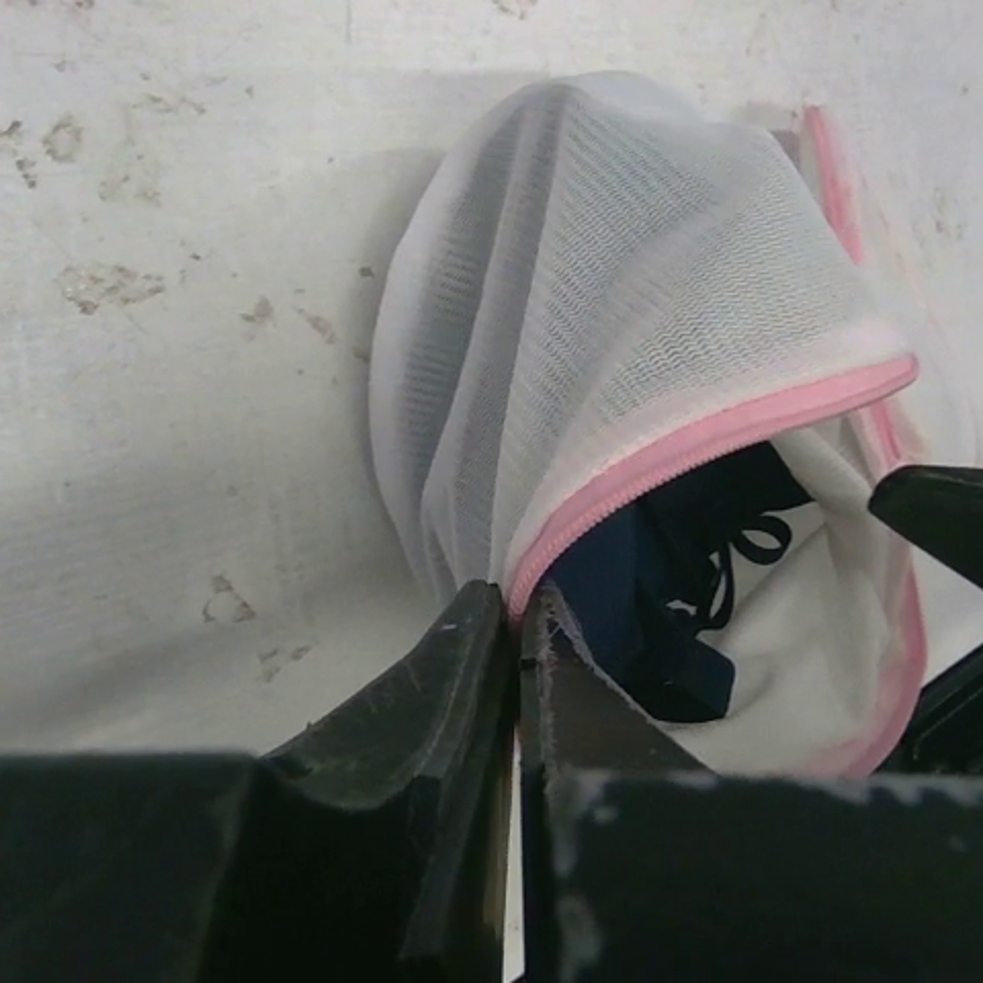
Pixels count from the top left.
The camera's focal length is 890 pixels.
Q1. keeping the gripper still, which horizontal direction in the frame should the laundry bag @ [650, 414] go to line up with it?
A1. left

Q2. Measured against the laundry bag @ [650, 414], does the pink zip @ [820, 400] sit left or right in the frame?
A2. right

